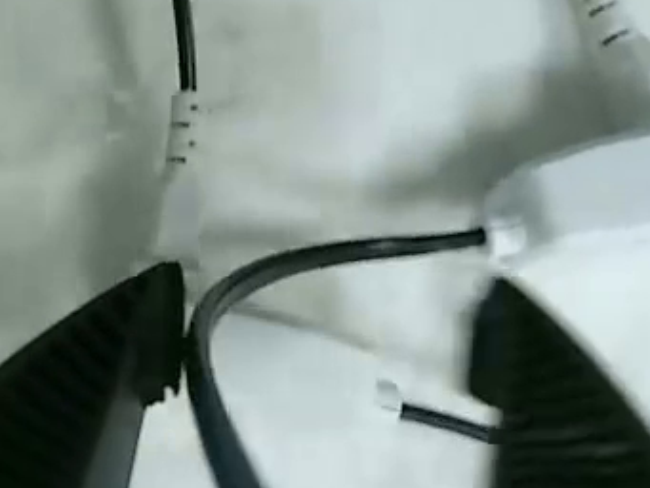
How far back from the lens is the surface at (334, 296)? 19.1 cm.
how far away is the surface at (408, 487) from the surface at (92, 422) 10.9 cm.
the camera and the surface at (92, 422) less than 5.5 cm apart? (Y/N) N.
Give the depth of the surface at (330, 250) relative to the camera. 18.3 cm.
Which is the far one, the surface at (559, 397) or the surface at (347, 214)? The surface at (347, 214).
